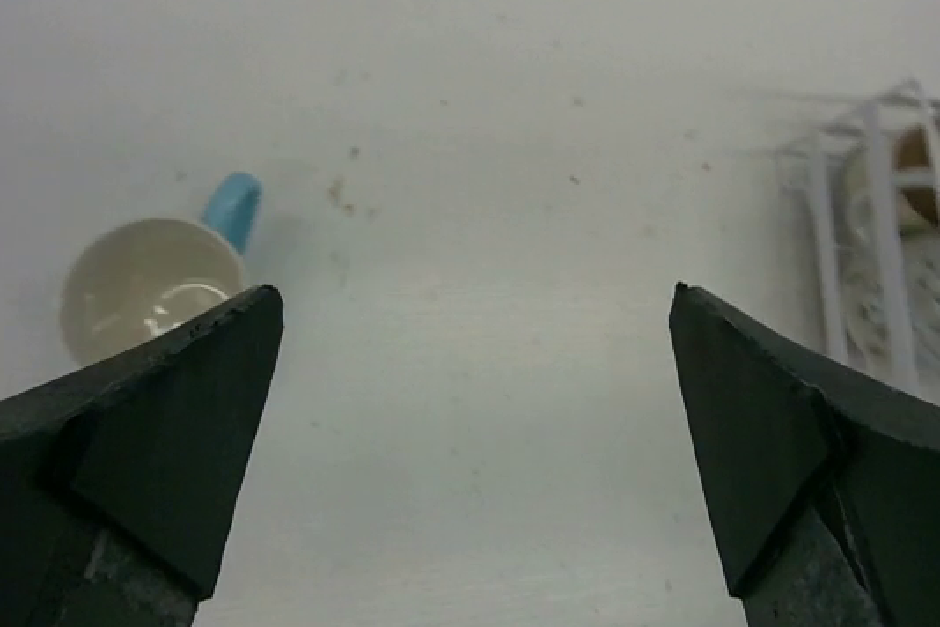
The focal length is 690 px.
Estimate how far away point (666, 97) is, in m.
0.514
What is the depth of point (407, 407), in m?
0.421
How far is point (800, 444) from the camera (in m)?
0.098
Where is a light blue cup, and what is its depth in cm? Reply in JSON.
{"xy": [154, 273], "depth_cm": 32.9}
